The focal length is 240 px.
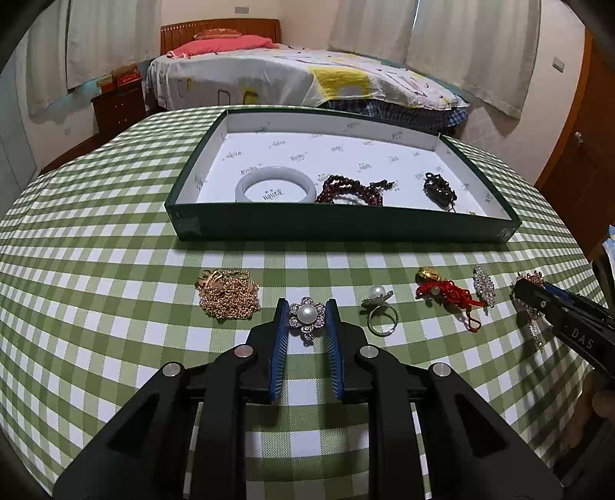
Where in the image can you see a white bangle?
(274, 185)

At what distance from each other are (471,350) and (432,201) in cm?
16.2

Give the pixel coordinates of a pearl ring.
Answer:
[379, 308]

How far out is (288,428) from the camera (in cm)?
9.2

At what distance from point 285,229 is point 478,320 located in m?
0.16

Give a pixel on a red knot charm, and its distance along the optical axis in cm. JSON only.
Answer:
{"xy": [448, 292], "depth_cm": 14.2}

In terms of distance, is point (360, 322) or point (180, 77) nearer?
point (360, 322)

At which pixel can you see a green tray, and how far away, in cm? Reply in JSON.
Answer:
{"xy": [338, 225], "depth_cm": 16.2}

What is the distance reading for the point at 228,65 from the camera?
0.59 meters

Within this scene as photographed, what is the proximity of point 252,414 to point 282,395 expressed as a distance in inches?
0.74

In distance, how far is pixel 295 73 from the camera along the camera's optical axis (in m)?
0.45

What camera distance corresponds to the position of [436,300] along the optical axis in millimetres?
149

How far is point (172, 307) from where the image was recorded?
0.13 meters

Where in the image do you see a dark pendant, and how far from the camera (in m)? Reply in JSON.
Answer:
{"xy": [438, 190], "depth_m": 0.223}

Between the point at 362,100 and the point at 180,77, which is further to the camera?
the point at 180,77

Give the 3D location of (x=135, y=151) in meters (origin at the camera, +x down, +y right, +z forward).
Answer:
(-0.139, -0.249, 0.252)

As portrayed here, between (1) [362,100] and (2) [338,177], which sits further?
(1) [362,100]

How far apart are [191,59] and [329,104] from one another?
3.256ft

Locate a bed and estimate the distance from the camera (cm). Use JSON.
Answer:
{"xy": [292, 77], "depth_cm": 45.5}

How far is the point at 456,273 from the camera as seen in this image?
168 mm

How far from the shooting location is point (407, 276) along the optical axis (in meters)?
0.16

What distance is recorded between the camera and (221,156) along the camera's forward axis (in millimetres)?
243

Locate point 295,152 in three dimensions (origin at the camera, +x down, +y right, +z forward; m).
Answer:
(-0.111, -0.014, 0.261)
